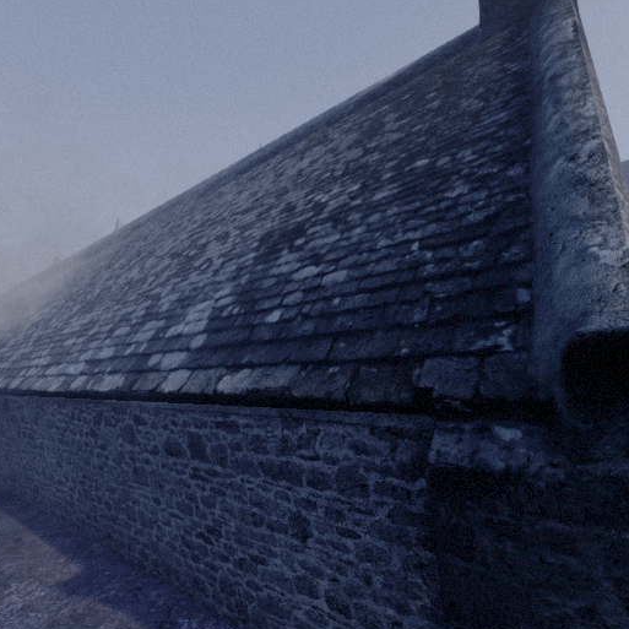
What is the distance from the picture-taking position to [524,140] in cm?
442

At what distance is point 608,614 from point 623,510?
0.58 m

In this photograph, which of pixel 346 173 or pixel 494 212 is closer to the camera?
pixel 494 212

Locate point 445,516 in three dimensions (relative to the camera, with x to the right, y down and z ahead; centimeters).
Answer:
(85, 132, 254)

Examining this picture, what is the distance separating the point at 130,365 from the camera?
19.5 feet

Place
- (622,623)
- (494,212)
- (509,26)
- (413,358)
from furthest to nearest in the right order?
(509,26) → (494,212) → (413,358) → (622,623)

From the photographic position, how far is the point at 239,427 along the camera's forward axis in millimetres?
4231

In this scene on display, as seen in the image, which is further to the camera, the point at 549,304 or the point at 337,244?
the point at 337,244

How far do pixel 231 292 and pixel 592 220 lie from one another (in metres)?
4.40

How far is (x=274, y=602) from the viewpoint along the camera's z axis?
409 cm

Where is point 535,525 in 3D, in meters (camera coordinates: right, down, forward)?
(1.22, 1.17, 2.19)

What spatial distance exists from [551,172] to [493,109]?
2.38m

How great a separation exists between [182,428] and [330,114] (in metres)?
9.03

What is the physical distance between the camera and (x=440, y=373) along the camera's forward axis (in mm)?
2808

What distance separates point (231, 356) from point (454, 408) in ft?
8.84

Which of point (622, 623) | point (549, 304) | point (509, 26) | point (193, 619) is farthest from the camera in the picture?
point (509, 26)

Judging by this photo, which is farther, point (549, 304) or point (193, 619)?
point (193, 619)

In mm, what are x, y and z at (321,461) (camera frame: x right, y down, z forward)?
(60, 1360, 3568)

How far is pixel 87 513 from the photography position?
7.03 metres

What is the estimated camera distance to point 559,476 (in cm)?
212

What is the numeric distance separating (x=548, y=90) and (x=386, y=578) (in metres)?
5.20

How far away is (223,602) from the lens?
182 inches

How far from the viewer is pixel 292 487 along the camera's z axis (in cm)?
381
